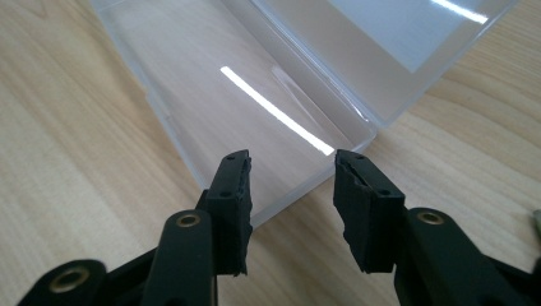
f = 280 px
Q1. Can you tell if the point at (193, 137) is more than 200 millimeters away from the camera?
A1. Nope.

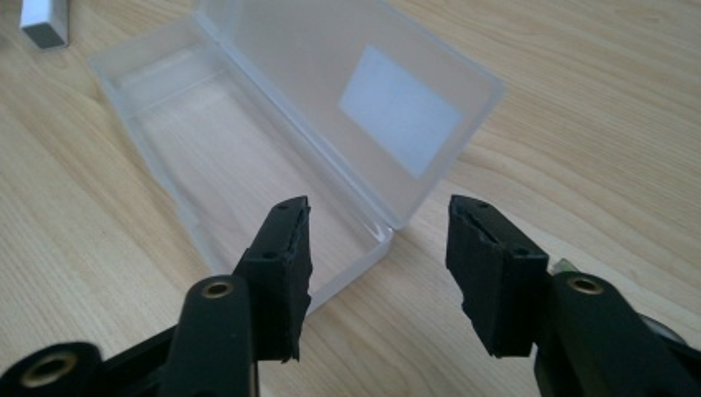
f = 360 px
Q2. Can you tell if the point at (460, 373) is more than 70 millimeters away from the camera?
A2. Yep.

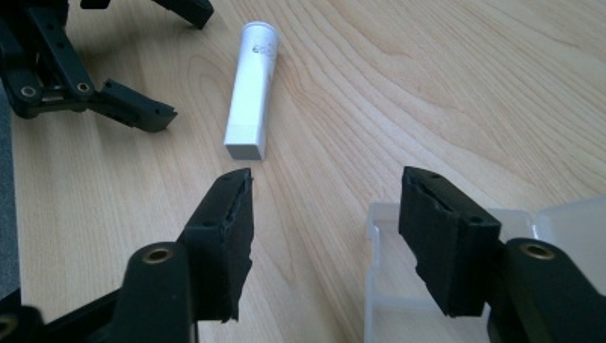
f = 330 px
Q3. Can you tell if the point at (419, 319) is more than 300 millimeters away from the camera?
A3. Nope.

